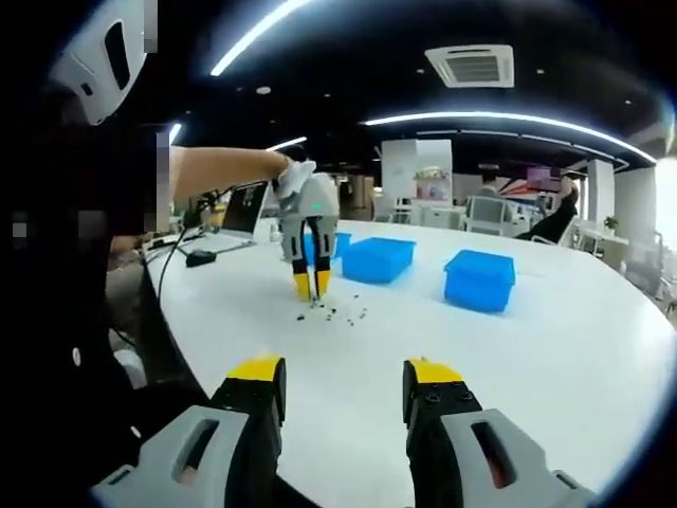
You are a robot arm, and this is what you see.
<question>What's the 3D distance the spot at pixel (403, 293) to the spot at pixel (465, 214), in cm?</question>
<answer>258.2 centimetres</answer>
<question>Does the camera see the spot at pixel (417, 82) from a shorter distance than the spot at pixel (327, 93)?</question>
<answer>yes</answer>
<question>Estimate how far from the lens the spot at pixel (403, 293) is. Answer in cm.</question>
<answer>37.0 centimetres</answer>
<question>Need depth of the spot at pixel (367, 379) from the camera. Answer in cm.</question>
<answer>18.8 centimetres</answer>
<question>What distance separates the spot at pixel (341, 372) from the spot at pixel (367, 379), in cm?</question>
<answer>2.8 centimetres</answer>
<question>Please compute the straight-line distance between the spot at pixel (327, 93) and the spot at pixel (417, 82). Answer in cm.</question>
<answer>131.1 centimetres</answer>
<question>Checking: how far is the spot at pixel (406, 284) from my camera right now, in cm?</question>
<answer>41.2 centimetres</answer>
